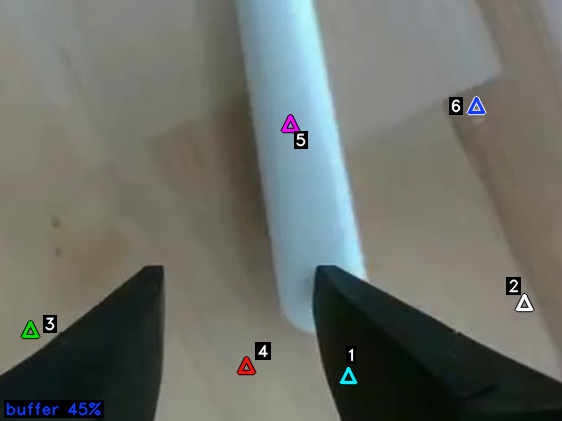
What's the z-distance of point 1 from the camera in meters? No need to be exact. 0.09 m
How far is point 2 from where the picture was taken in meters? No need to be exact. 0.13 m
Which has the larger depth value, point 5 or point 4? point 4
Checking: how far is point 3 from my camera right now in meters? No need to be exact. 0.12 m
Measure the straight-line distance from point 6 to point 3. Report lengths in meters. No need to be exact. 0.11 m
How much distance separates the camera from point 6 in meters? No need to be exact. 0.12 m
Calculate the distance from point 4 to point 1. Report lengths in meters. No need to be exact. 0.04 m
